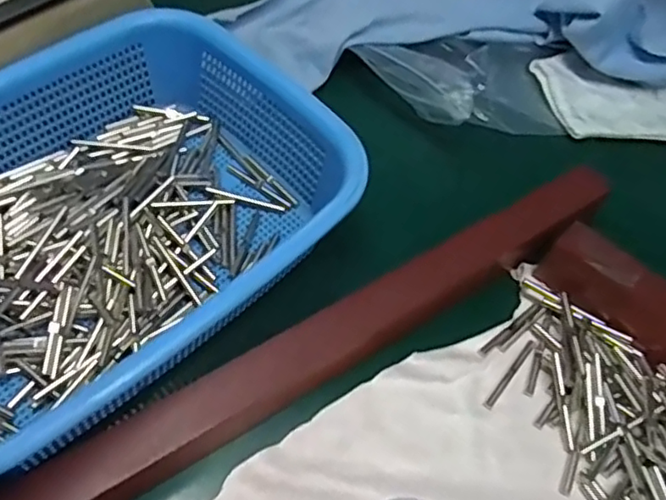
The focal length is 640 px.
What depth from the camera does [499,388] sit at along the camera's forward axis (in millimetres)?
375

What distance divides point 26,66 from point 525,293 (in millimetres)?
338

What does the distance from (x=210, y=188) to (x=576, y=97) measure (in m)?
0.293

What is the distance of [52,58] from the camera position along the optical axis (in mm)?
380

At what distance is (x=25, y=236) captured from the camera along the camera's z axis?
0.372 metres

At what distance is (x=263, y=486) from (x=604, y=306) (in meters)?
0.230

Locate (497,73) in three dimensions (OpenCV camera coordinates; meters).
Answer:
(0.129, -0.140, 0.519)

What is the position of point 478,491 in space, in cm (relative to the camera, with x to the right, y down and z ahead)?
(7.5, 12.7, 33.9)

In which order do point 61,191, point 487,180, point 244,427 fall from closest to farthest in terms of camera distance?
point 244,427 < point 61,191 < point 487,180

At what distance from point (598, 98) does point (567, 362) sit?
0.236m

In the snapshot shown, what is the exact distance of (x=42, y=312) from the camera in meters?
0.350

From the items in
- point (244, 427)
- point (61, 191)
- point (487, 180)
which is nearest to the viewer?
point (244, 427)

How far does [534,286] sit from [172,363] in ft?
0.750

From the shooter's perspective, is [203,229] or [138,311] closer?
[138,311]

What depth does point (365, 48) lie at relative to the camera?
484 mm

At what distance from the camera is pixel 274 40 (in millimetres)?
481

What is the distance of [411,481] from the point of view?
33.7 cm

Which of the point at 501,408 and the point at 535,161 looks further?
the point at 535,161

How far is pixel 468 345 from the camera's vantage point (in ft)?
1.264

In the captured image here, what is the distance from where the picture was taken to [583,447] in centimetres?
35.7

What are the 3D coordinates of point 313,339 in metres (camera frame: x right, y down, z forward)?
(-0.012, 0.048, 0.344)

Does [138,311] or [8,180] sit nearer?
[138,311]

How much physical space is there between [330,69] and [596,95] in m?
0.207
